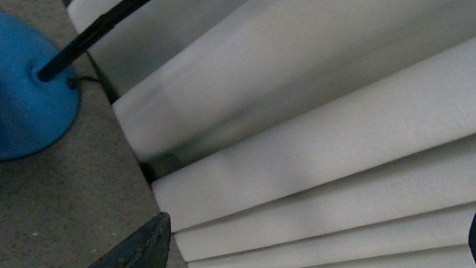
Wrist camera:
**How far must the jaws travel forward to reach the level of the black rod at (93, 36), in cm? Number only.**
19.4

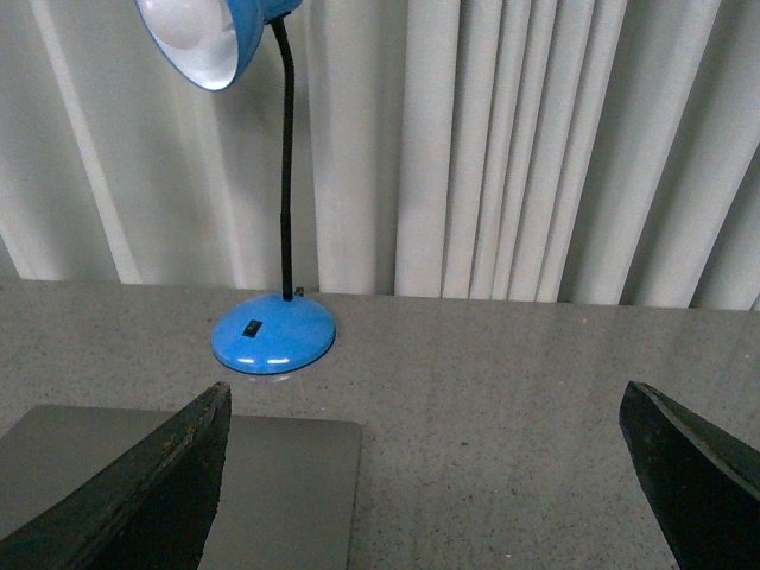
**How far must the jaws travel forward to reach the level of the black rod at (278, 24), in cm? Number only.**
40.3

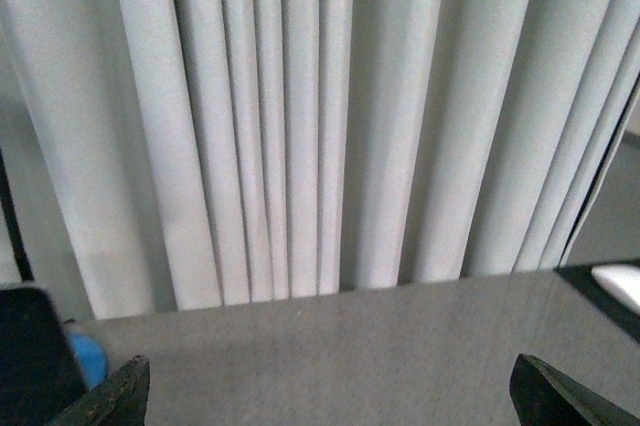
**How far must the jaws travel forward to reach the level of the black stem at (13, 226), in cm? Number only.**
28.4

